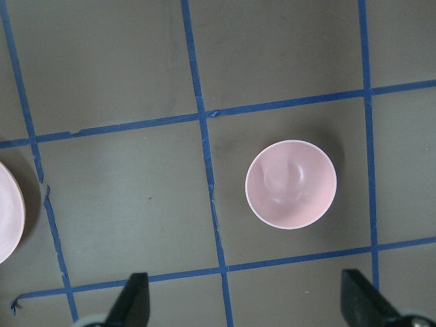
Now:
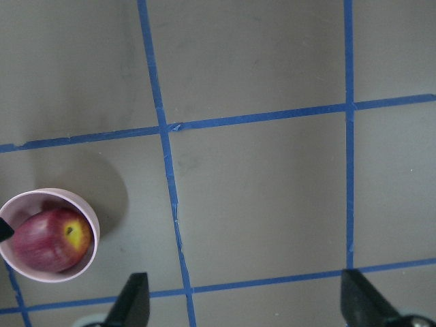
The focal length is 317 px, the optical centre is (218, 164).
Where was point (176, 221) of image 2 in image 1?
[212, 201]
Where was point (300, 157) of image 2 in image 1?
[325, 139]
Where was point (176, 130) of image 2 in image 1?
[213, 116]
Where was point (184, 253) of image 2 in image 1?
[220, 232]
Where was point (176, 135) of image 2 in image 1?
[213, 121]
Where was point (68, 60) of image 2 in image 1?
[120, 56]
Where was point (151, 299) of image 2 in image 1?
[188, 279]
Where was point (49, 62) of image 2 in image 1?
[104, 59]
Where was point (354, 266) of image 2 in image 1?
[378, 242]
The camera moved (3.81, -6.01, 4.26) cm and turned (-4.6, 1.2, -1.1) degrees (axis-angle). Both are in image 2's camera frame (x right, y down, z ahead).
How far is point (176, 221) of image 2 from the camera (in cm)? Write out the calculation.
Match in image 1: (212, 201)
Lens distortion: small
Without the rotation = (212, 201) rotated by (4.6, -1.2, 1.1) degrees = (205, 175)
Disparity in y = 175 - 221 = -46 px
Pixels from centre = 175 - 164 = 11 px
Depth = (focal length * move down - pixels from centre * move ahead) / disparity = (317 * (-6.01) - 11 * 4.26) / (-46) = (-1905.17 - 46.86) / (-46) = -1952.03 / (-46) = 42.4 cm
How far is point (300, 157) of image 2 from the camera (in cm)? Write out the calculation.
Match in image 1: (325, 139)
Lens distortion: small
Without the rotation = (325, 139) rotated by (4.6, -1.2, 1.1) degrees = (319, 115)
Disparity in y = 115 - 157 = -42 px
Pixels from centre = 115 - 164 = -49 px
Depth = (focal length * move down - pixels from centre * move ahead) / disparity = (317 * (-6.01) - (-49) * 4.26) / (-42) = (-1905.17 - (-208.74)) / (-42) = -1696.43 / (-42) = 40.4 cm
